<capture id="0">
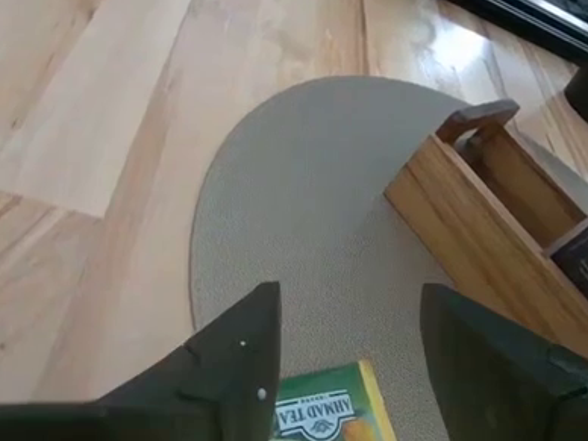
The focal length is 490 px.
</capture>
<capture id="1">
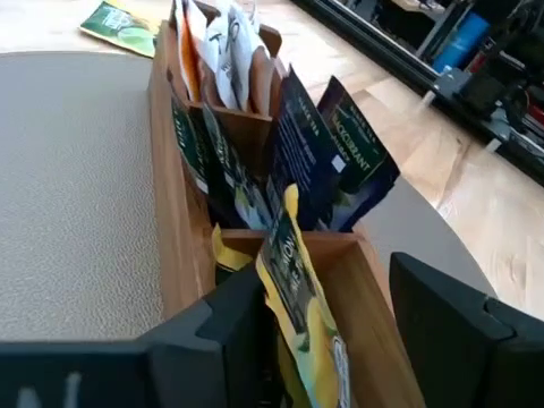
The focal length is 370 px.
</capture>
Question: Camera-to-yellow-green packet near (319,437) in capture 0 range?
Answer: The z-distance from the camera to the yellow-green packet near (319,437) in capture 0 is 178 millimeters.

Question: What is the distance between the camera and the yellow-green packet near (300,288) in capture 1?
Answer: The yellow-green packet near (300,288) in capture 1 lies at roughly 88 millimeters from the camera.

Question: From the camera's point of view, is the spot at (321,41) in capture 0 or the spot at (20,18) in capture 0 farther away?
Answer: Measured from the camera, the farther of the spot at (20,18) in capture 0 and the spot at (321,41) in capture 0 is the spot at (321,41) in capture 0.

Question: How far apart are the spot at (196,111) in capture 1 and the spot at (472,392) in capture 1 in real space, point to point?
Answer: As the crow flies, the spot at (196,111) in capture 1 to the spot at (472,392) in capture 1 is 128 millimeters.

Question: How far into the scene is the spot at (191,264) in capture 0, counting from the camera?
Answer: The photo places the spot at (191,264) in capture 0 at a depth of 211 millimeters.

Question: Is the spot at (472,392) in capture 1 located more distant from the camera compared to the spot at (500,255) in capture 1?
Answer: No.

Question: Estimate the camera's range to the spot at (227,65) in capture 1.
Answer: The spot at (227,65) in capture 1 appears at a camera distance of 182 millimeters.

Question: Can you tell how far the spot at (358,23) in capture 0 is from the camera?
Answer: The spot at (358,23) in capture 0 has a depth from the camera of 415 millimeters.

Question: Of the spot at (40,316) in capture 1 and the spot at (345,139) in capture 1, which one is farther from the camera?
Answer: From the camera's viewpoint, the farther of the spot at (345,139) in capture 1 and the spot at (40,316) in capture 1 is the spot at (345,139) in capture 1.

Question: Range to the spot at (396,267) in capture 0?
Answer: The camera is separated from the spot at (396,267) in capture 0 by 256 millimeters.

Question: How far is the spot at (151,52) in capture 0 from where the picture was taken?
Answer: From the look of it, the spot at (151,52) in capture 0 is 285 millimeters from the camera.

